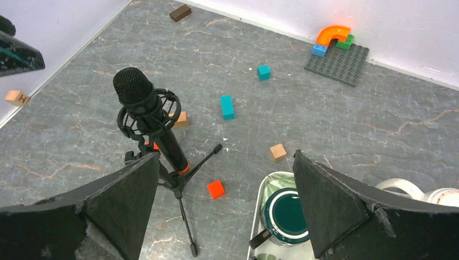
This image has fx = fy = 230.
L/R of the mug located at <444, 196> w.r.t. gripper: Right
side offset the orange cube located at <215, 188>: Left: 0.9 inches
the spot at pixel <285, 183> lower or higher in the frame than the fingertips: Lower
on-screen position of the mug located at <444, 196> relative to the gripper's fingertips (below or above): Below
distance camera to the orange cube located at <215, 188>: 17.4 inches
